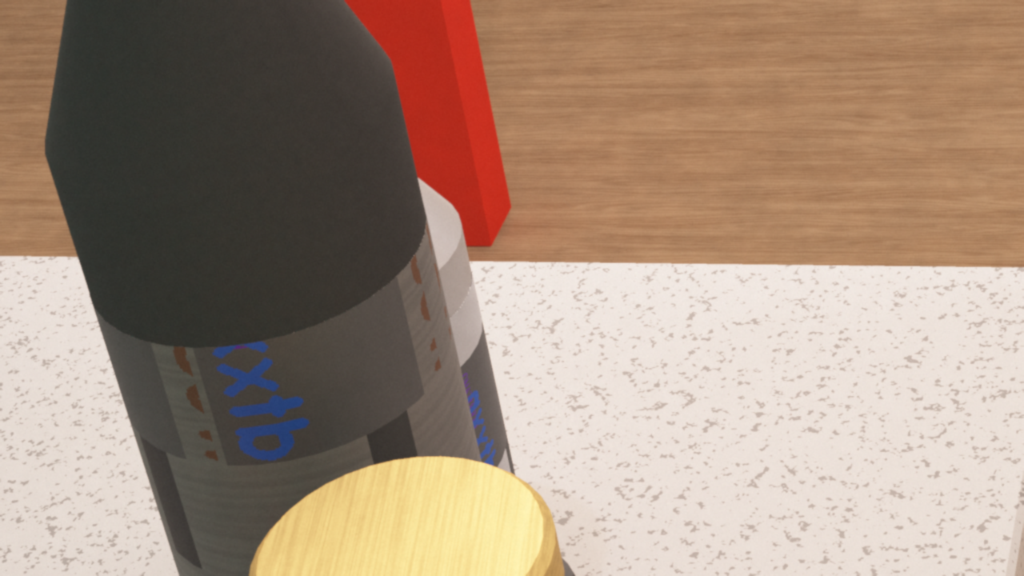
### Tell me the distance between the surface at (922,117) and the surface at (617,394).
185.9 centimeters

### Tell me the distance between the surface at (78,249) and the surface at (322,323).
5.5 centimeters

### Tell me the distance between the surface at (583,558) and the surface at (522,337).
11.4 centimeters

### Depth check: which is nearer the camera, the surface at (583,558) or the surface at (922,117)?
The surface at (583,558)

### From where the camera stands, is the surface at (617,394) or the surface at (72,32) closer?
The surface at (72,32)

